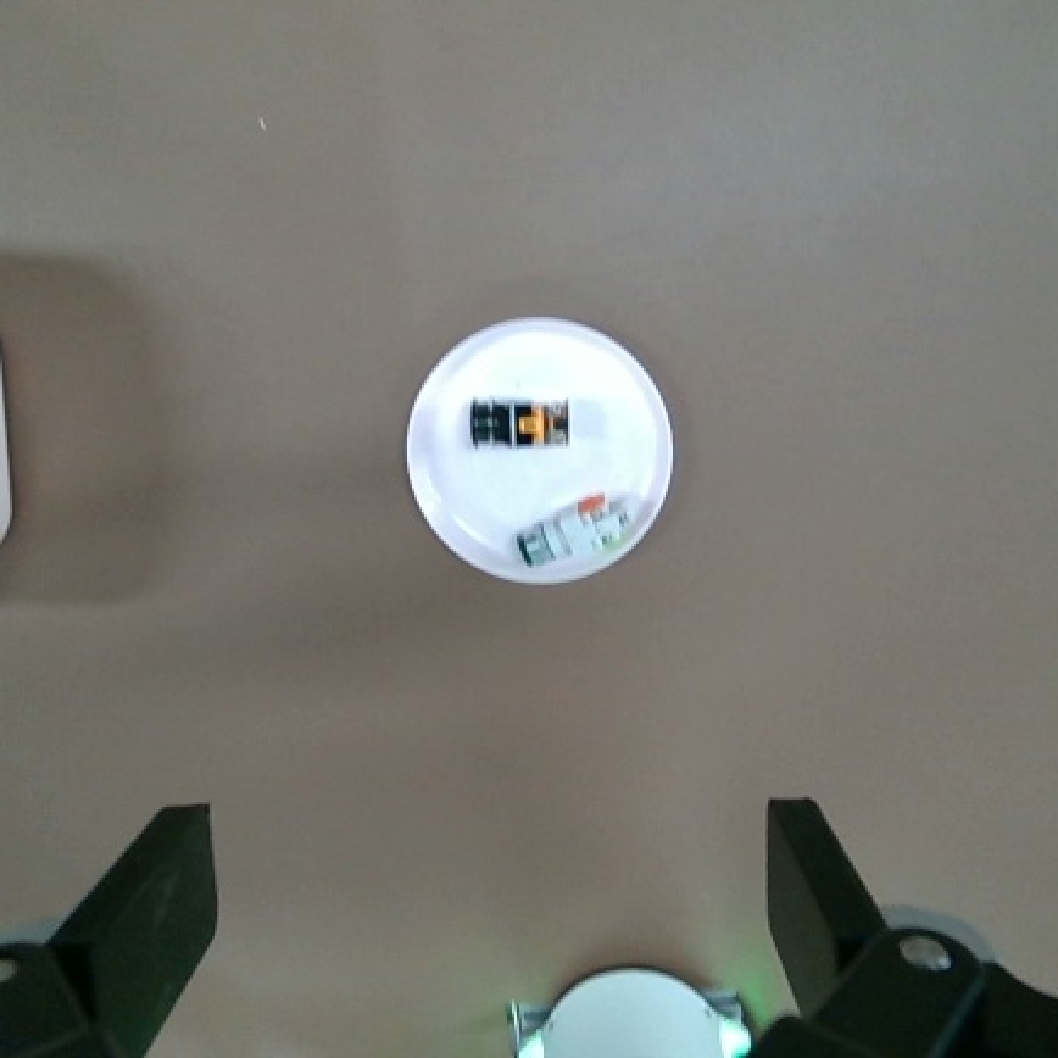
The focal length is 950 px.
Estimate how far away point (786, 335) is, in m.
0.65
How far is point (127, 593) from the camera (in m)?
0.71
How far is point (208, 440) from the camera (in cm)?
68.1
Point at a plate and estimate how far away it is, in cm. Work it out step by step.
Location: (488, 491)
Edges: (408, 452), (671, 452)
Size in pixels = 671 - 408 = 263 px
Actual size ≈ 18.4 cm
Distance = focal length * actual size / size in pixels = 950 * 18.4 / 263 = 66.5 cm
